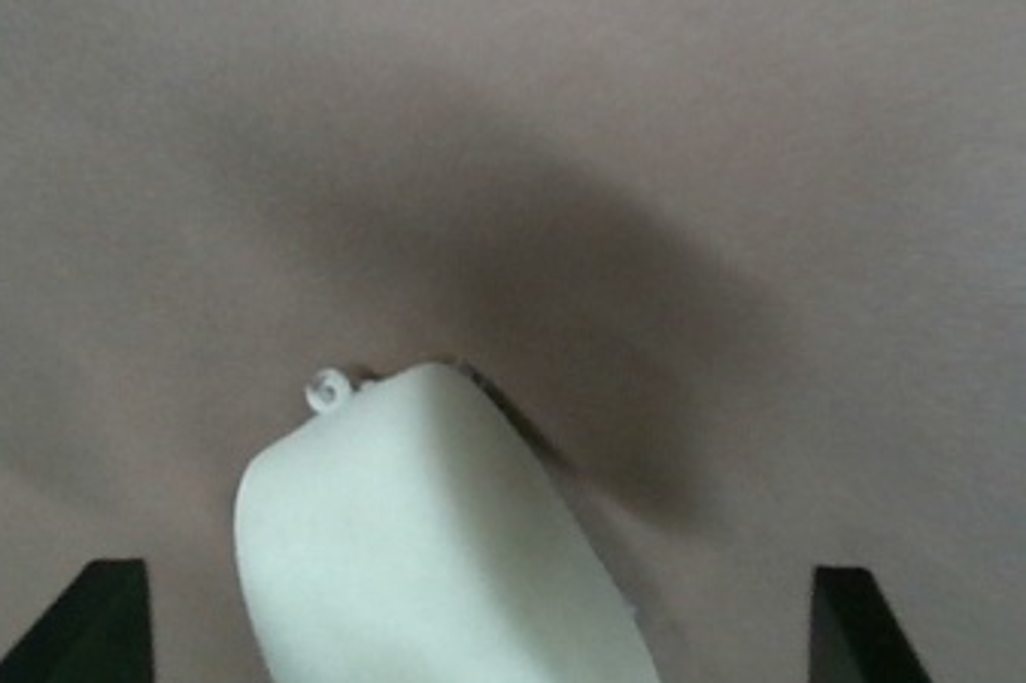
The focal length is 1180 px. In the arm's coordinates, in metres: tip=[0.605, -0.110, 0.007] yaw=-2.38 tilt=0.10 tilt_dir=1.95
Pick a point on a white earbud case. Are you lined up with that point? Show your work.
White earbud case: at (444, 651)
Going straight down, the gripper lands at: (479, 639)
Gap right in the image ≈ -0.002 m
Gap up in the image ≈ 0.009 m
Image right, in the arm's axes = (cos(yaw), sin(yaw)) = (cos(-2.38), sin(-2.38)) = (-0.724, -0.690)
Image up, in the arm's axes = (-sin(yaw), cos(yaw)) = (0.690, -0.724)
Move = gap right * image right + gap up * image up = -0.002 * (-0.724, -0.690) + 0.009 * (0.690, -0.724) = (0.008, -0.005) m
Goal = tip + move = (0.605, -0.110) + (0.008, -0.005) = (0.613, -0.115) m
Length of the move = sqrt(0.008^2 + (-0.005)^2) = 0.009 m
Lined up (within 0.02 m)? 0.009 < 0.02, so yes
